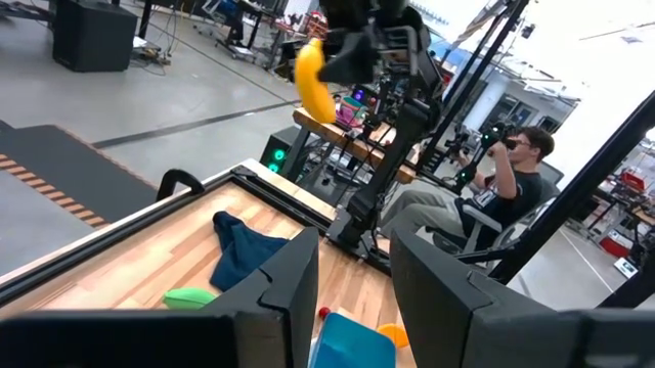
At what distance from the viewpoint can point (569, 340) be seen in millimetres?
38

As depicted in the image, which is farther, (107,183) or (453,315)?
(107,183)

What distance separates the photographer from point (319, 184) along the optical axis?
315.8cm

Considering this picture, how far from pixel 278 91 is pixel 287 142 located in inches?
119.22

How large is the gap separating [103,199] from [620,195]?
6.157 m

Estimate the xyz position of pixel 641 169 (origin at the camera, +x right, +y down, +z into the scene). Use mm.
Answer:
(4338, -244, 4564)

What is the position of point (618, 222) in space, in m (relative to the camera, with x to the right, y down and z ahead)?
(4.360, 0.539, 4.941)

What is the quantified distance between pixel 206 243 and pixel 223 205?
0.155 m

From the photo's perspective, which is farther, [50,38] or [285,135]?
[50,38]

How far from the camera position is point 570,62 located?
178.86 inches

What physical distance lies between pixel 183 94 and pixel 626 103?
5526 millimetres

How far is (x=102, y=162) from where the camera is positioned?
6.886 feet

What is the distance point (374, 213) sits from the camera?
859 millimetres

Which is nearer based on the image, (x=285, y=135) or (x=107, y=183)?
(x=107, y=183)

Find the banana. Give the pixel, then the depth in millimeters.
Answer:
(312, 80), 362 millimeters

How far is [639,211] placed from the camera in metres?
4.529

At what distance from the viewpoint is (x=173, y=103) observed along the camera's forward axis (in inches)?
131.47

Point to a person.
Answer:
(512, 174)

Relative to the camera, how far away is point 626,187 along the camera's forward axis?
4.642 metres
